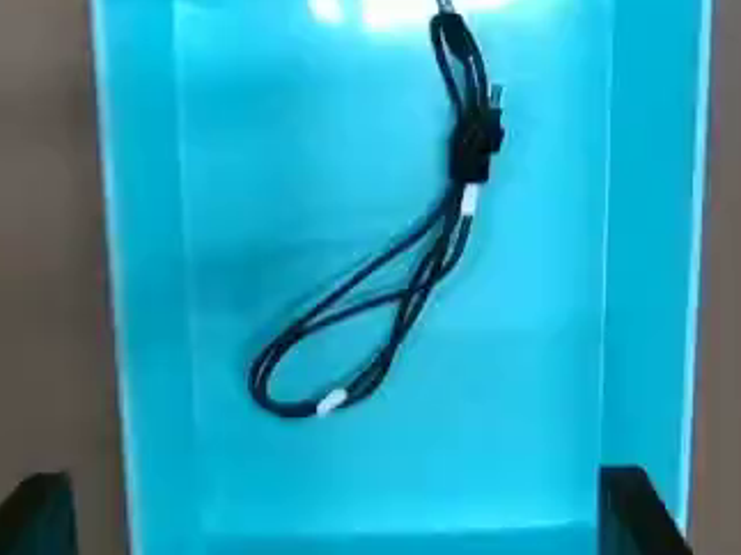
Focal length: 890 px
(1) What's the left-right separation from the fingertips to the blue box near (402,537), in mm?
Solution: 13 mm to the right
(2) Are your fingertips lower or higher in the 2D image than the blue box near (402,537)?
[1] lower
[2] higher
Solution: 2
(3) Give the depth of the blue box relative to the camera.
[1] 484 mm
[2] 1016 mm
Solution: 1
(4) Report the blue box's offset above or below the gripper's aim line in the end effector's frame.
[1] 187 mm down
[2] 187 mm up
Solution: 1
